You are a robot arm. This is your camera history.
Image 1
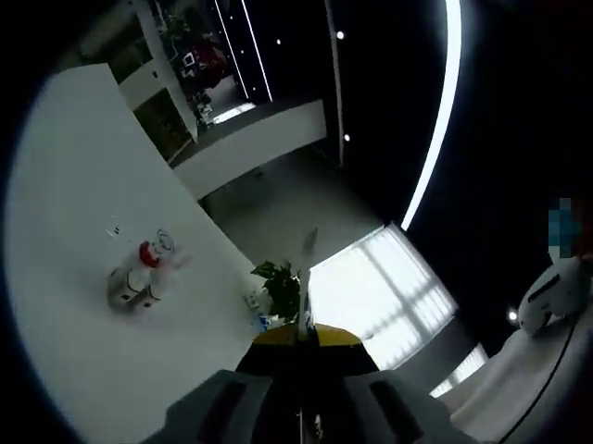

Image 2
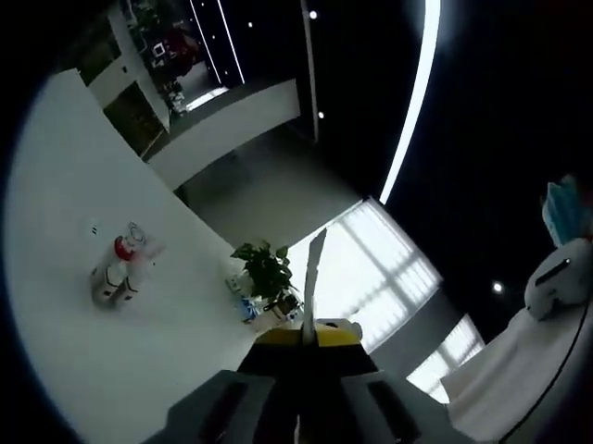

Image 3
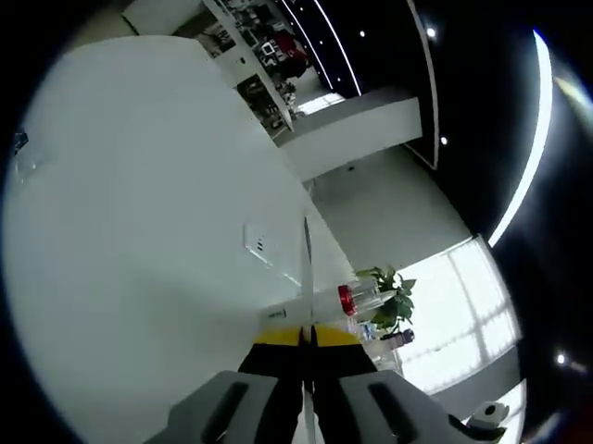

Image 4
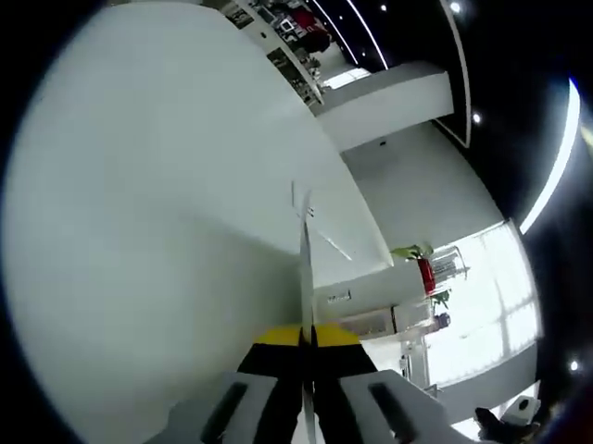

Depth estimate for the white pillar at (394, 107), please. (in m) 1.91 meters
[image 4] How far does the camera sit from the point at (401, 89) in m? 1.68 meters
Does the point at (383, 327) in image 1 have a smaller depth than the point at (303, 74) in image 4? no
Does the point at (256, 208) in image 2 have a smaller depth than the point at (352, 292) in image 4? no
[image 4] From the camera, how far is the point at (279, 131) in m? 0.30 meters
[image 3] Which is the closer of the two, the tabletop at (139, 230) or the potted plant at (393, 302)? the tabletop
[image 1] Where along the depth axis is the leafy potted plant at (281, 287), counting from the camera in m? 0.99 meters
